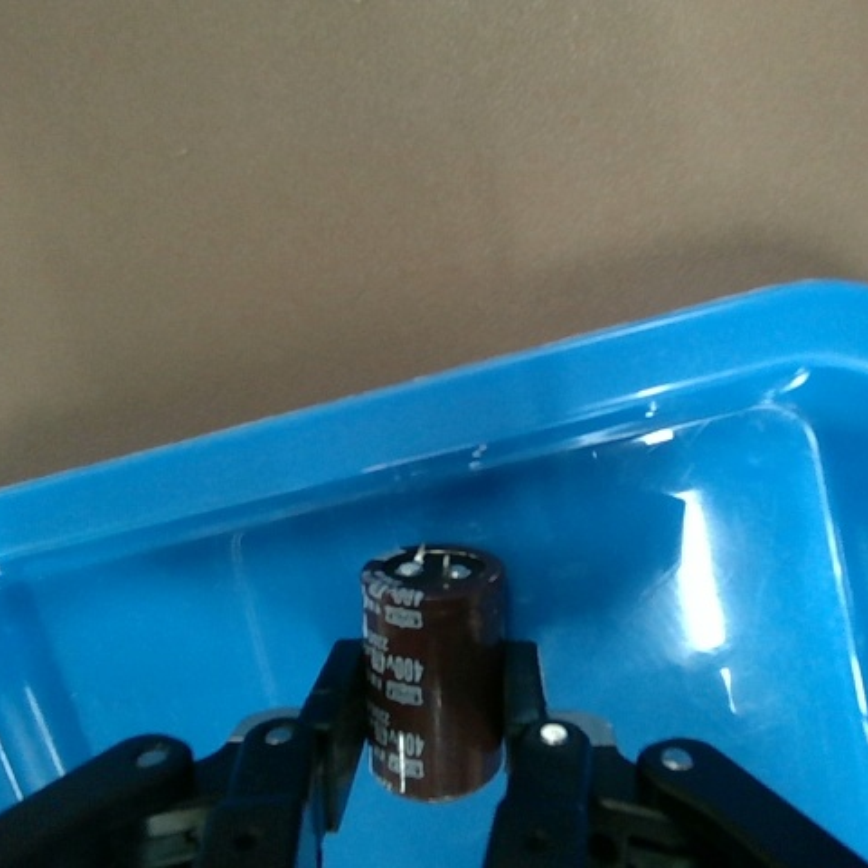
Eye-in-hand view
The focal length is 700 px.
A grasp on the dark maroon capacitor requires a jaw opening of about 3 cm.
The depth at the dark maroon capacitor is 13 cm.
Physically, the dark maroon capacitor is about 5 cm in length.
